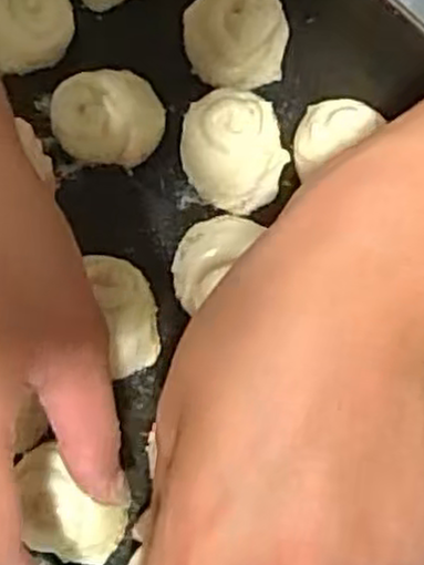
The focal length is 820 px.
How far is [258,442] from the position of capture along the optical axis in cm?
20.9

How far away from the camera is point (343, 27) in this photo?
371mm

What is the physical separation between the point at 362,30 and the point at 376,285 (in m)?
0.187

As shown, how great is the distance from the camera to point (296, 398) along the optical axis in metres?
0.212

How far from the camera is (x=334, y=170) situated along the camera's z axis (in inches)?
9.14

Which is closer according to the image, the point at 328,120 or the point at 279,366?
the point at 279,366

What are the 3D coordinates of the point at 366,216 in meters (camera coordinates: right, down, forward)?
(0.041, -0.017, 0.222)

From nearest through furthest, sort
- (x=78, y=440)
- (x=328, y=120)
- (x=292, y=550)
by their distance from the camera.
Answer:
(x=292, y=550)
(x=78, y=440)
(x=328, y=120)

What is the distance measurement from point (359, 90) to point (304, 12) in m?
0.046

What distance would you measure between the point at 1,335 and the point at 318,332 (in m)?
0.084

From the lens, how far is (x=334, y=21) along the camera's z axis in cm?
37.3

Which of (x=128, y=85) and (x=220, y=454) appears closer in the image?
(x=220, y=454)

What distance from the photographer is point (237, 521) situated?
0.205 meters

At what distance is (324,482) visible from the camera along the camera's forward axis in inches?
8.14

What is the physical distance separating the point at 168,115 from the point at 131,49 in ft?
0.165

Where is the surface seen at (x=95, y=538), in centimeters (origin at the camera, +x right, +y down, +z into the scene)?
(-4.2, 9.3, 29.4)

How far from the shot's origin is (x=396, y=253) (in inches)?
8.60

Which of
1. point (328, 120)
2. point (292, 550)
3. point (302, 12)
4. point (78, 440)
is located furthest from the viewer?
point (302, 12)

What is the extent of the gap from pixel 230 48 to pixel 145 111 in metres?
0.047

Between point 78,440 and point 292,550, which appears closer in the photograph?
point 292,550

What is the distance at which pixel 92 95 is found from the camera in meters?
0.346

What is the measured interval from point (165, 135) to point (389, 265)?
167 mm

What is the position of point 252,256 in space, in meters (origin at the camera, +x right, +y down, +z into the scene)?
(0.011, -0.007, 0.235)
